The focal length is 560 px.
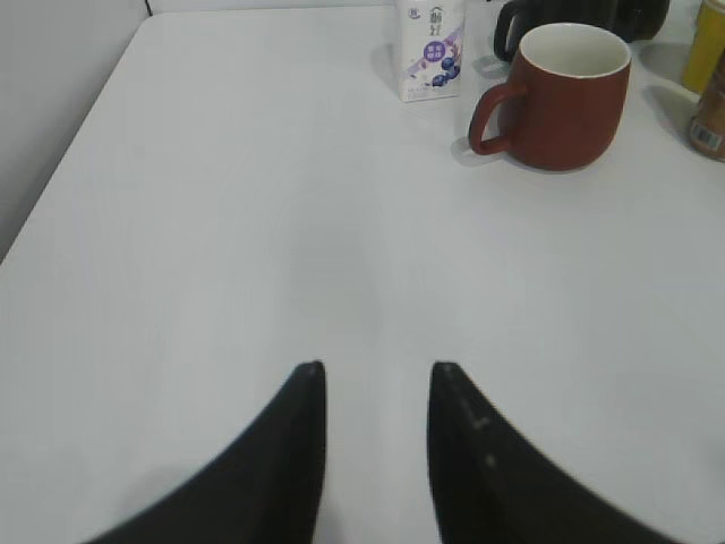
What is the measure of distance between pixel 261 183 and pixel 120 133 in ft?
0.50

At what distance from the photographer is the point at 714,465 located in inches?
11.21

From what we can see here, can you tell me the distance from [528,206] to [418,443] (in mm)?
203

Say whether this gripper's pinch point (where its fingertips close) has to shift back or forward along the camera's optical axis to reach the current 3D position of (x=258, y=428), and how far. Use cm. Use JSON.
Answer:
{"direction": "back", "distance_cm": 3.1}

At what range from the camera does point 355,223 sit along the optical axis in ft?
1.35

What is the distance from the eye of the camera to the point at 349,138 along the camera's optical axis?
0.48 m

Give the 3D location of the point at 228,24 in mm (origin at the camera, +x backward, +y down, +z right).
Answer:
(-629, -255, -151)

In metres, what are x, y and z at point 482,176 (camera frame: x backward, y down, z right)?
(-0.441, -0.060, 0.094)

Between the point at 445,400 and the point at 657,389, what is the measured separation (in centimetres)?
26.7

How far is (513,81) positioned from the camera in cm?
41.4

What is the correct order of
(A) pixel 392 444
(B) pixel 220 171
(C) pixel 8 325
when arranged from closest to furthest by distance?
(A) pixel 392 444, (C) pixel 8 325, (B) pixel 220 171

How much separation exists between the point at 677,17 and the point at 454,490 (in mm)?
671

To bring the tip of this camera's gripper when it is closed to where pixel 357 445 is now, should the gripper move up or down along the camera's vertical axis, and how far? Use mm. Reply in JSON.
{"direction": "down", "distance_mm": 68}

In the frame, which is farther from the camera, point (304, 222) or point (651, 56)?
point (651, 56)

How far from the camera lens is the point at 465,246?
39.1 cm

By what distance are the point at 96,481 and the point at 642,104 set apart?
0.50 meters

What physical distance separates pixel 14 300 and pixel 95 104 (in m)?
0.23

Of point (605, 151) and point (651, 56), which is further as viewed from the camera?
point (651, 56)

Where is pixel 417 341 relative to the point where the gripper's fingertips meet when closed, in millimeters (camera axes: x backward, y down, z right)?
(-220, 19, 31)

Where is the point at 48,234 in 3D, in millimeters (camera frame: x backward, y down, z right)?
(-413, -13, -231)

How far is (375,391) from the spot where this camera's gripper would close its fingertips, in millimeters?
204

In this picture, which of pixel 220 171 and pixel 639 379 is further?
pixel 220 171

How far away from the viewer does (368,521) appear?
0.896ft

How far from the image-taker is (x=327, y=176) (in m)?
0.45

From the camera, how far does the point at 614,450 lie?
29.2 centimetres

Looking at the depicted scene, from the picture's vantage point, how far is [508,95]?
0.40 meters

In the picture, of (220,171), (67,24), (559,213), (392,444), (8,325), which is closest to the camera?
(392,444)
